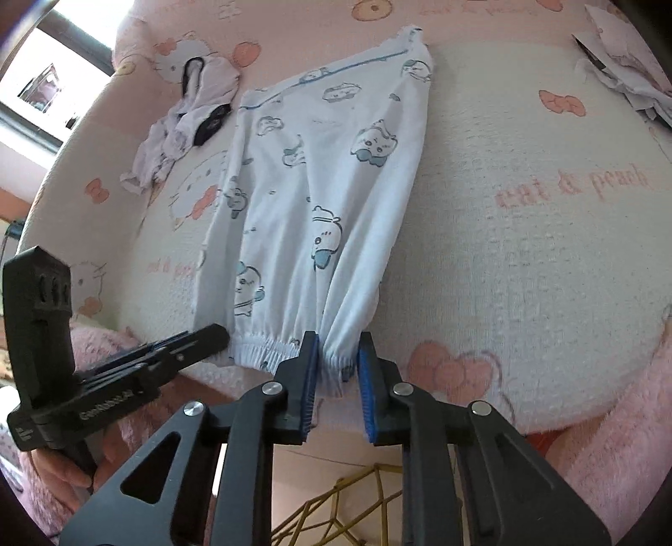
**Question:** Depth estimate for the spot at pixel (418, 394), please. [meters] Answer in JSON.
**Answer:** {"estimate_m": 0.073}

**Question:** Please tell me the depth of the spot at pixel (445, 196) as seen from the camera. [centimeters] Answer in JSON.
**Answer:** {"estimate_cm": 15.4}

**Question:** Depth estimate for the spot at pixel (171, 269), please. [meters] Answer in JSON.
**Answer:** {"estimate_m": 0.277}

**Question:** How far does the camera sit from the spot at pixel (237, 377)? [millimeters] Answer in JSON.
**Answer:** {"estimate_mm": 183}

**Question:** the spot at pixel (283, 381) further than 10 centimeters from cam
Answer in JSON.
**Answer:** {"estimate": false}

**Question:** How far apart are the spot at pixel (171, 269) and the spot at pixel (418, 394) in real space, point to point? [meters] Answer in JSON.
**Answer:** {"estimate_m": 0.312}

